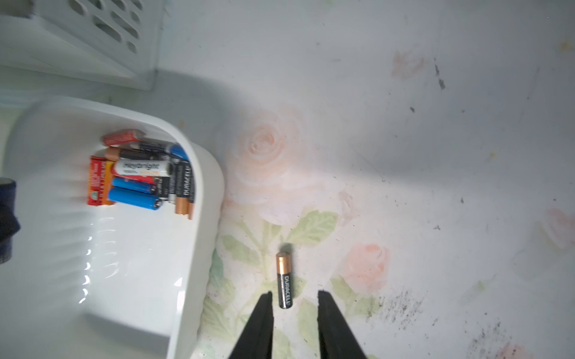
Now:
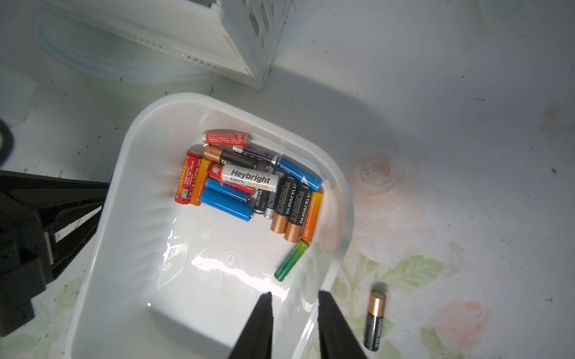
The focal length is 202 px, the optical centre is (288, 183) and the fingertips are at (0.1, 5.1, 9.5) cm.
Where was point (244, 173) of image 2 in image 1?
[136, 164]
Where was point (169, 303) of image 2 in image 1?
[101, 304]
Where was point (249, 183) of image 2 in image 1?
[142, 172]
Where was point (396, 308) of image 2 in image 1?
[305, 265]
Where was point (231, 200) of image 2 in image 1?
[136, 193]
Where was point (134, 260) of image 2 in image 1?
[52, 265]
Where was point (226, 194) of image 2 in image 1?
[131, 188]
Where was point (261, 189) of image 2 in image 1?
[157, 176]
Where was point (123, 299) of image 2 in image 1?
[49, 305]
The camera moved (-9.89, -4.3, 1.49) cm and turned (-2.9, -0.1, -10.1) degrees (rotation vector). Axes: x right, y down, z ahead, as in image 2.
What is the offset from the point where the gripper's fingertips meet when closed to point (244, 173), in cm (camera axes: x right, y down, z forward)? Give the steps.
Match in image 1: (136, 164)
Lens distortion: small
Without the rotation = (136, 164) rotated by (2.9, 0.1, 10.1) degrees = (142, 127)
Disparity in x = 142 - 244 = -102 px
Pixels from centre = 142 - 288 = -146 px
Depth = (focal length × move right - pixels from centre × move ahead) / disparity = (202 × (-9.89) - (-146) × 1.49) / (-102) = (-1997.78 - (-217.54)) / (-102) = -1780.24 / (-102) = 17.5 cm
Right of the camera = (x - centre x) × depth / focal length = (244 - 288) × 17.5 / 202 = -3.8 cm
Down from the camera = (y - centre y) × depth / focal length = (173 - 183) × 17.5 / 202 = -0.9 cm
Offset = (right, down, depth) - fingertips = (-3.8, -0.9, 17.5) - (0.1, 5.1, 9.5) = (-3.9, -6.0, 8.0) cm
Between the fingers? no
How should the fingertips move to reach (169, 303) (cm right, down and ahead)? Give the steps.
Match in image 1: (101, 304)
Lens distortion: small
Without the rotation = (101, 304) rotated by (2.9, 0.1, 10.1) degrees = (89, 257)
Disparity in x = 89 - 169 = -80 px
Pixels from centre = 89 - 288 = -199 px
Depth = (focal length × move right - pixels from centre × move ahead) / disparity = (202 × (-9.89) - (-199) × 1.49) / (-80) = (-1997.78 - (-296.51)) / (-80) = -1701.27 / (-80) = 21.3 cm
Right of the camera ≈ -12.6 cm
Down from the camera ≈ 11.9 cm
Offset = (right, down, depth) - fingertips = (-12.6, 11.9, 21.3) - (0.1, 5.1, 9.5) = (-12.7, 6.8, 11.8) cm
Between the fingers? no
